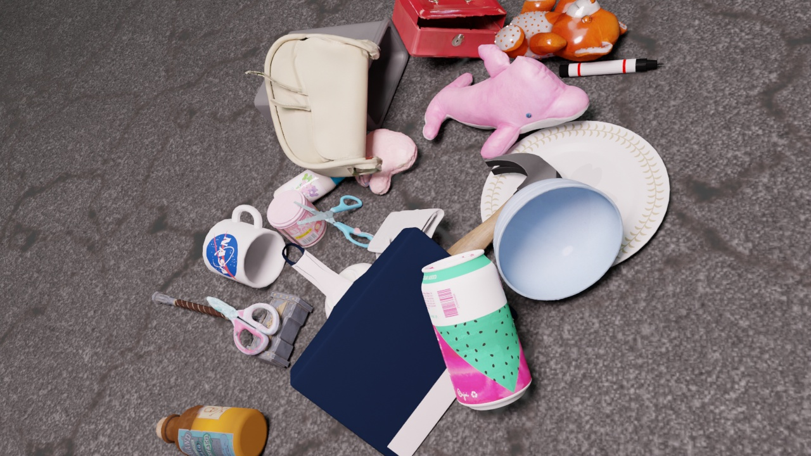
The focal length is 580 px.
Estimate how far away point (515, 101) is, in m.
0.783
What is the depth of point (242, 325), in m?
0.843
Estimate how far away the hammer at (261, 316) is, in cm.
90.9
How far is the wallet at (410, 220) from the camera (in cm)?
82.2
